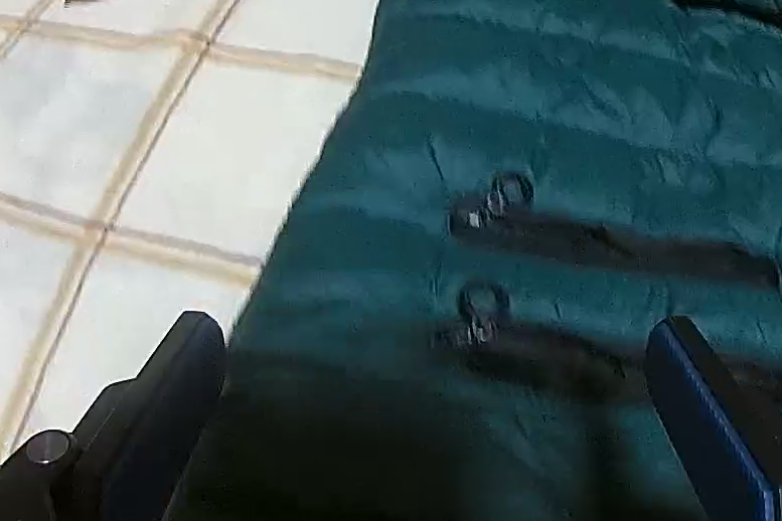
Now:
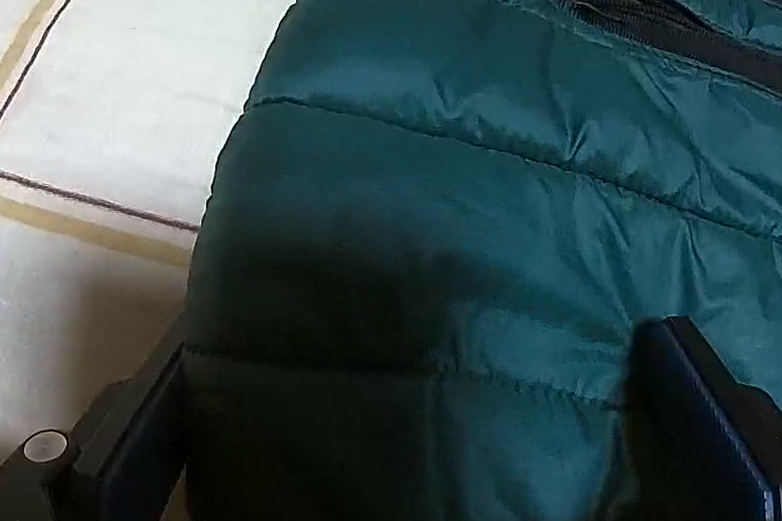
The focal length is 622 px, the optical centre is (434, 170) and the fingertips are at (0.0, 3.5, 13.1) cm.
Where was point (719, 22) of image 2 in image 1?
[624, 336]
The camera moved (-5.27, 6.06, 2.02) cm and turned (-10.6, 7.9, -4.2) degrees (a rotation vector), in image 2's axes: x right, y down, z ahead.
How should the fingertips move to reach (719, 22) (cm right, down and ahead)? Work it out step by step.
Same point in image 1: (624, 336)
Lens distortion: too large to triangulate
Estimated depth ≈ 15.9 cm
Right of the camera ≈ 8.0 cm
Down from the camera ≈ -4.2 cm
Offset = (right, down, depth) - fingertips = (8.0, -4.2, 15.9) - (0.0, 3.5, 13.1) = (8.0, -7.7, 2.8) cm
Between the fingers? no
